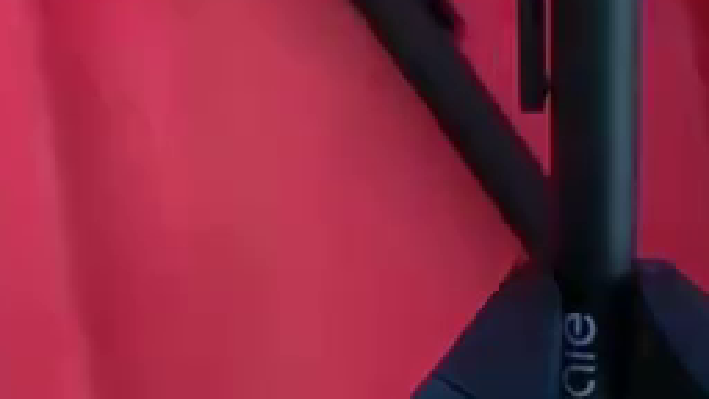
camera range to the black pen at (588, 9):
9.2 centimeters
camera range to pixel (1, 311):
15.2 centimeters
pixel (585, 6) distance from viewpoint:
9.2 centimeters
